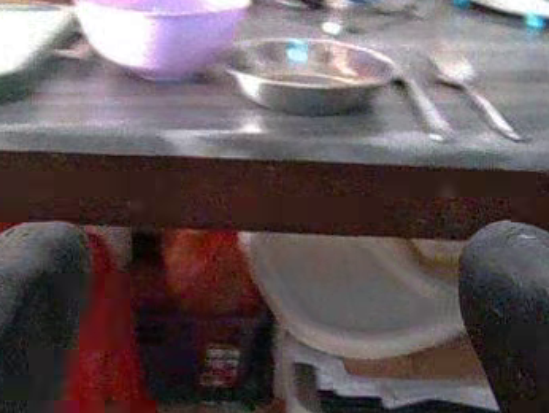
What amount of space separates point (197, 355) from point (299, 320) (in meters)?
0.272

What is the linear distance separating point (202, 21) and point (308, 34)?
0.819 feet

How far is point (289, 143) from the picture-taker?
0.437 metres

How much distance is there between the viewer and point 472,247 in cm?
10.1

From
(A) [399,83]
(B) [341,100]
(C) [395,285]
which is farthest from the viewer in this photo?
(C) [395,285]

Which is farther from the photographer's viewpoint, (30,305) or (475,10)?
(475,10)

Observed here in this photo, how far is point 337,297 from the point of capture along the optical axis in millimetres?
964

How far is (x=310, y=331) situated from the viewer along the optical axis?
89.9 centimetres

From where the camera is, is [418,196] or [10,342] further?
[418,196]

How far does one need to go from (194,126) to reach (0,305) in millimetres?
380

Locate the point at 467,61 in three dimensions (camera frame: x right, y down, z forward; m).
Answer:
(0.184, -0.139, 0.633)

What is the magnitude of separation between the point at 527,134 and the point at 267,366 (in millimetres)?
762

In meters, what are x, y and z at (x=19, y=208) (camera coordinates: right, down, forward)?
(-0.186, 0.002, 0.460)

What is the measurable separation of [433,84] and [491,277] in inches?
19.27

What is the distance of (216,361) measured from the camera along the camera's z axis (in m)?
1.113

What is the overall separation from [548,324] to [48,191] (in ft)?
1.382

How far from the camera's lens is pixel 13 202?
0.455 metres

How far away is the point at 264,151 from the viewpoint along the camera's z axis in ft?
1.434

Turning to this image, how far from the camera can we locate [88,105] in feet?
1.545

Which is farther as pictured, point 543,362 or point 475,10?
point 475,10

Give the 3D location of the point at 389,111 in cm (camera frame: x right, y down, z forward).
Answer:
(8.5, -7.0, 48.6)

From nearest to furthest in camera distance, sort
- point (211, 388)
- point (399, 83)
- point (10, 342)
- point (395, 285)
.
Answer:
point (10, 342) → point (399, 83) → point (395, 285) → point (211, 388)

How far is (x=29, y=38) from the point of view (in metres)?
0.559
